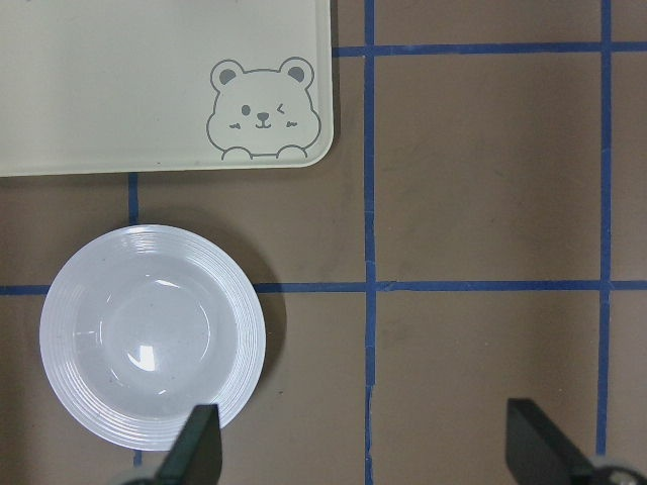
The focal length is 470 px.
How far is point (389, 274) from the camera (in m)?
0.480
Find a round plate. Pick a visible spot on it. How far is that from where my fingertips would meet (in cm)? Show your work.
Where the fingertips would meet: at (360, 411), depth ≈ 16.0 cm
Round plate: at (154, 327), depth ≈ 48.3 cm
Forward = object depth - fingertip depth = 48.3 - 16.0 = 32.3 cm
Right of the fingertips ≈ -18.8 cm
Down from the fingertips ≈ 3.0 cm
Distance = √(forward² + right² + down²) = √(32.3² + (-18.8)² + 3.0²) = 37.5 cm
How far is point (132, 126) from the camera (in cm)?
48.0
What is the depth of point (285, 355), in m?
0.487
